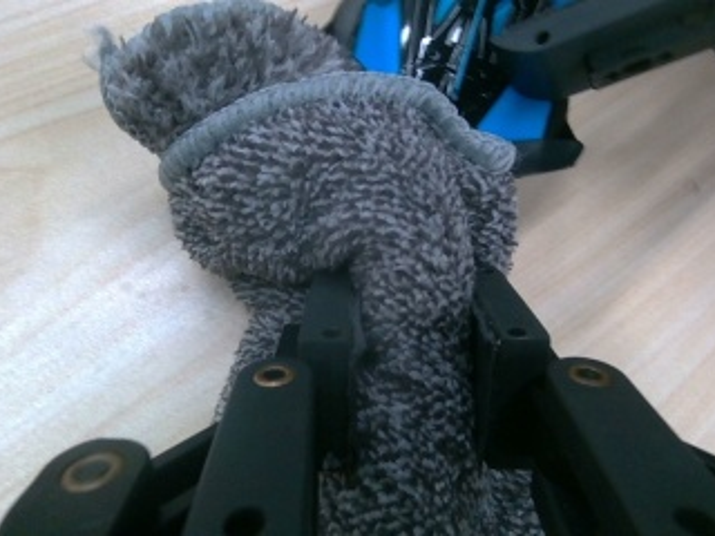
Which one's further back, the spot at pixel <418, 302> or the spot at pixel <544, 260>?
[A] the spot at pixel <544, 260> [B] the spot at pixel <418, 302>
A
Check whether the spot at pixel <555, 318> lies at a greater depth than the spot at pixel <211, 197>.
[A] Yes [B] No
A
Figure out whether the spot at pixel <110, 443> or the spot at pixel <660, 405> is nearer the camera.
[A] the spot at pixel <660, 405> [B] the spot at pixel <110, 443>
B
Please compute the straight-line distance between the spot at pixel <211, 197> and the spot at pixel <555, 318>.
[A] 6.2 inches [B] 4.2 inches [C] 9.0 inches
B
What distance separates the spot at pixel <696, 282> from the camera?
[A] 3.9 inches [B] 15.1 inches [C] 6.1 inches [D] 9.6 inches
C
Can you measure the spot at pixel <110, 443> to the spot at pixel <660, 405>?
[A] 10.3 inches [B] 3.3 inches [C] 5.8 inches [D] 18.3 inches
C
